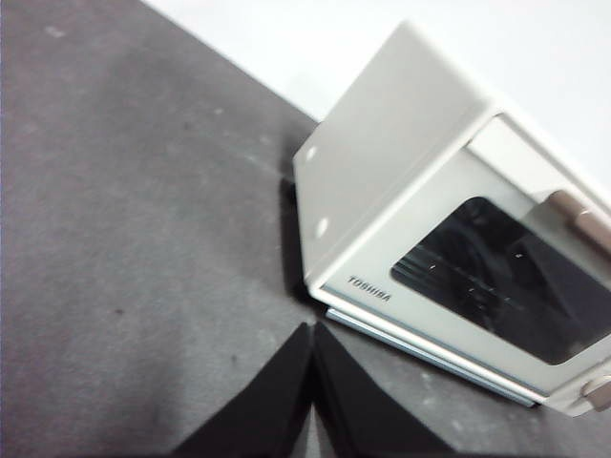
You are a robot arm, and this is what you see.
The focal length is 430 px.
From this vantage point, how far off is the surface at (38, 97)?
0.323 meters.

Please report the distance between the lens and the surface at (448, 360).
0.390 meters.

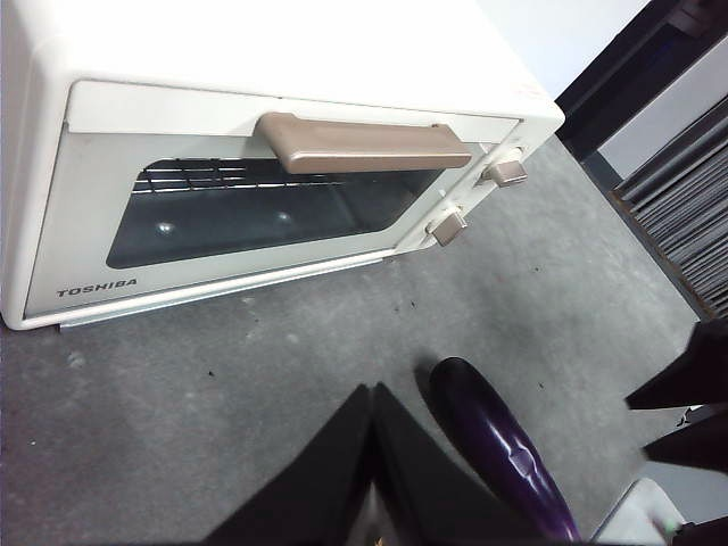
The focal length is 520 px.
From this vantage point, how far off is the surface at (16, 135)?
0.197 meters.

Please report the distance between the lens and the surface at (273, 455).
0.341 meters.

